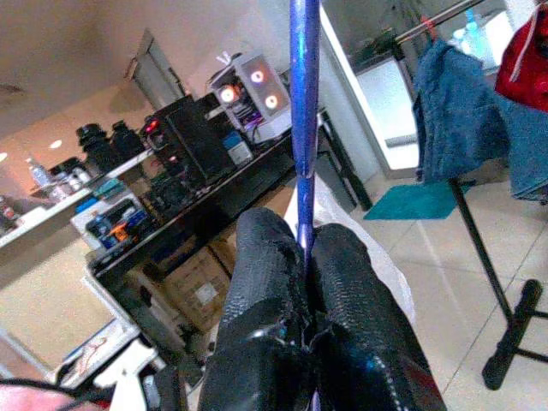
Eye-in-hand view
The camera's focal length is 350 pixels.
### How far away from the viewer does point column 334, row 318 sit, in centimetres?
about 6.2 cm

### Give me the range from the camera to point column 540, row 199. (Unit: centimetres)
about 62.8 cm

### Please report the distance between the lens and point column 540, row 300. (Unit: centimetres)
about 103.6 cm

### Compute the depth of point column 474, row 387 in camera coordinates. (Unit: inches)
about 37.1 in

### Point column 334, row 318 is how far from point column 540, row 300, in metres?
about 1.288 m

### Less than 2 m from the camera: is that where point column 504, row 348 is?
yes

